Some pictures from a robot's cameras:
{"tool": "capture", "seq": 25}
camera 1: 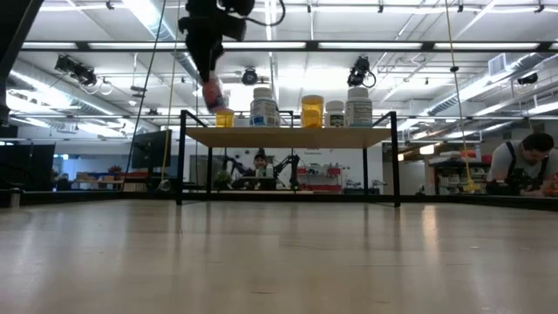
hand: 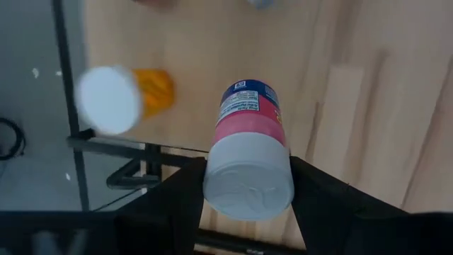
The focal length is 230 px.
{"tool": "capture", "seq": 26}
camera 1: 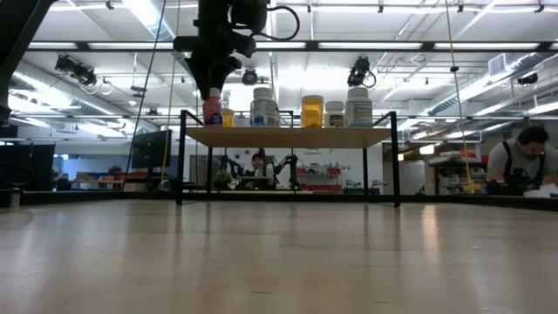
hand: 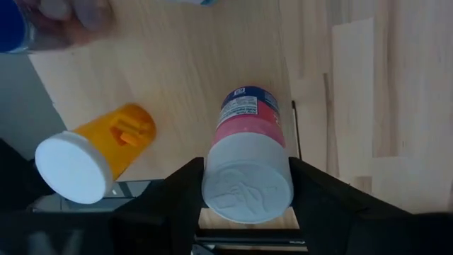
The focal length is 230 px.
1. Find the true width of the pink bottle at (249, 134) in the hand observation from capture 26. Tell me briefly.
35 mm
